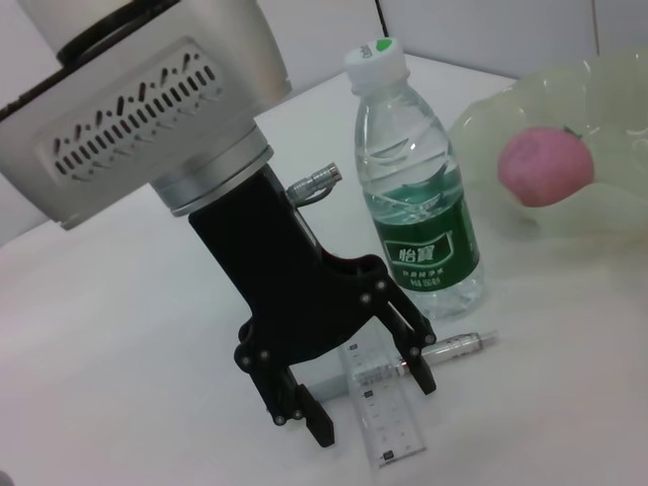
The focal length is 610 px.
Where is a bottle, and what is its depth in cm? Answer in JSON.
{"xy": [408, 171], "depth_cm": 34.6}
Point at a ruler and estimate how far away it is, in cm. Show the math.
Location: (390, 430)
Edges: (354, 404), (401, 386)
Apparent span = sqrt((401 - 354)^2 + (404 - 386)^2) = 50 px
Physical span ≈ 3.0 cm
Depth = focal length * physical span / apparent span = 610 * 3.0 / 50 = 36.6 cm
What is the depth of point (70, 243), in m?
0.704
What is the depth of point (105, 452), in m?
0.406
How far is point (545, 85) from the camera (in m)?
0.529
